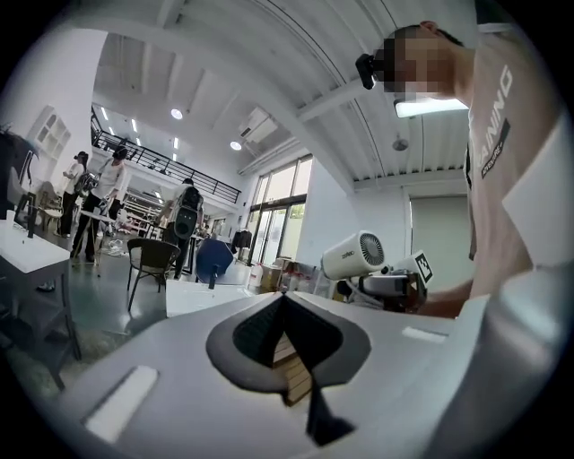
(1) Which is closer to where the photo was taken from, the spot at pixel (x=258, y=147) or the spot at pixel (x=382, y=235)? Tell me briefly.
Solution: I'd say the spot at pixel (x=382, y=235).
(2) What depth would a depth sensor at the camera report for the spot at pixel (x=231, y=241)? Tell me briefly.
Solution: The spot at pixel (x=231, y=241) sits about 6.03 meters away.
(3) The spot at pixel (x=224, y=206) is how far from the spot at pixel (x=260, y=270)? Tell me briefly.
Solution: I get 4.67 meters.
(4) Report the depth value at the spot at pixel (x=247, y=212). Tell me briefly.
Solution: Maybe 6.16 meters.
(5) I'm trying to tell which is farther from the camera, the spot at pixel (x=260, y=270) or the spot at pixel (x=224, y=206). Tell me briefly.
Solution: The spot at pixel (x=224, y=206) lies farther out.
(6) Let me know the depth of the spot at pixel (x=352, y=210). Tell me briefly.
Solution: The spot at pixel (x=352, y=210) sits about 2.74 meters away.
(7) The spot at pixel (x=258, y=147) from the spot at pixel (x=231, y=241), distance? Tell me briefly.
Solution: Close to 4.65 meters.
